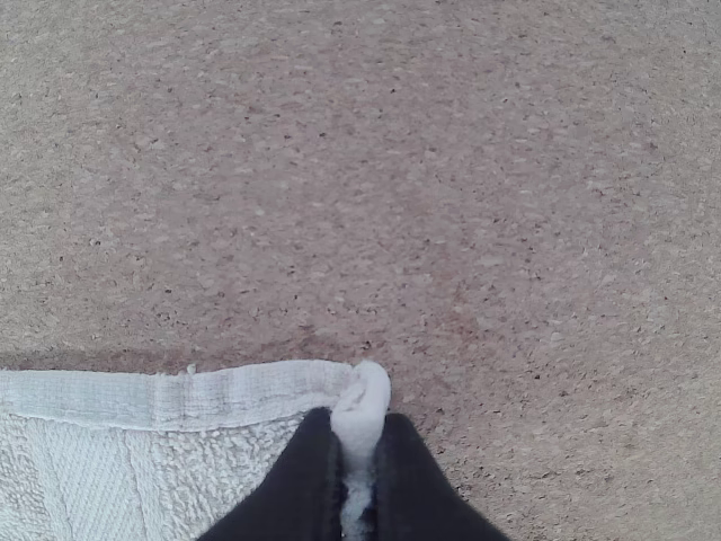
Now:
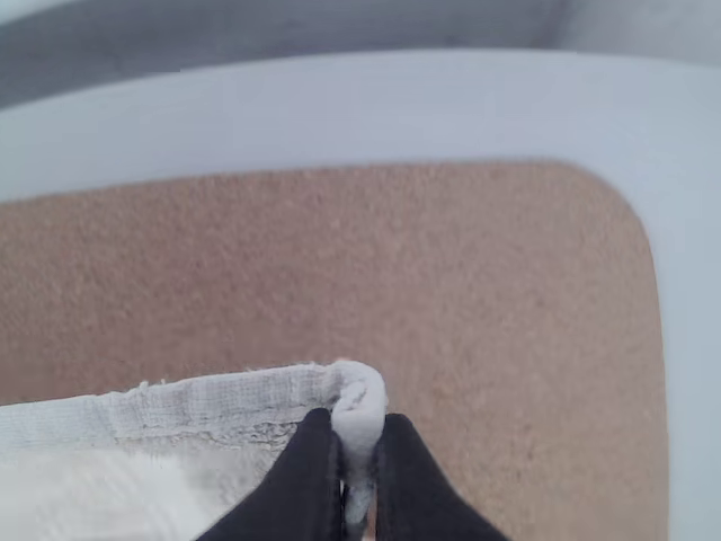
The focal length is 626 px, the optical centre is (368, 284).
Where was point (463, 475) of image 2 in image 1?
[512, 478]
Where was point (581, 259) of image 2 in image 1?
[708, 75]
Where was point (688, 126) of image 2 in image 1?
out of view
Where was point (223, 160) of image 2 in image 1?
out of view
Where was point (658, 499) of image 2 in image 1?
out of view
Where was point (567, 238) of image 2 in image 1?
[681, 36]
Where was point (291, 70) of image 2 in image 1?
out of view
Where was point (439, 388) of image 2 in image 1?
[468, 309]
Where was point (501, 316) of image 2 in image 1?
[585, 163]
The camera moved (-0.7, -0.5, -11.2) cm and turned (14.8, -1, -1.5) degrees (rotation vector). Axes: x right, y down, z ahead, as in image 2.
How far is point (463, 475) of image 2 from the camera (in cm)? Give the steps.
In image 1: (512, 478)
Lens distortion: too large to triangulate
Depth by eye: about 20.3 cm
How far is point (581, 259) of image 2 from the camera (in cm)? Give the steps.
In image 1: (708, 75)
Lens distortion: too large to triangulate
Depth by eye: about 22.3 cm
